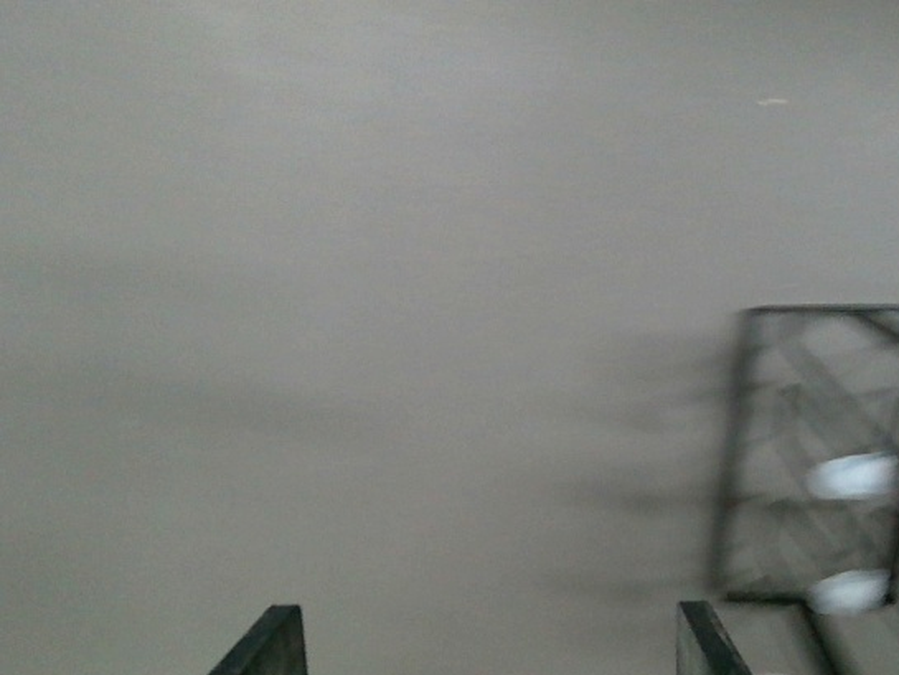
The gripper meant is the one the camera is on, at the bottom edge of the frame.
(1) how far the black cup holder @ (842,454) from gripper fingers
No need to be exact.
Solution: 37 cm
